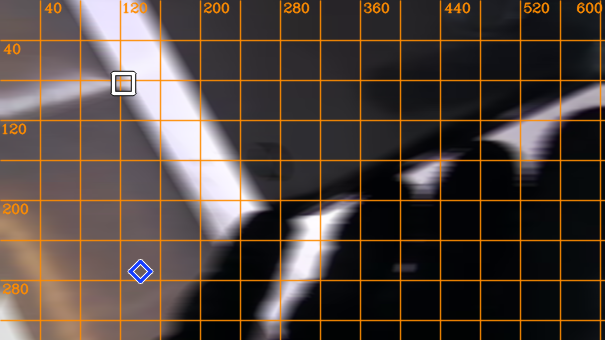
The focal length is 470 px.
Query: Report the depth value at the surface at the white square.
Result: 45.4 cm
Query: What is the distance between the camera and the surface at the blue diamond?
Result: 38.6 cm
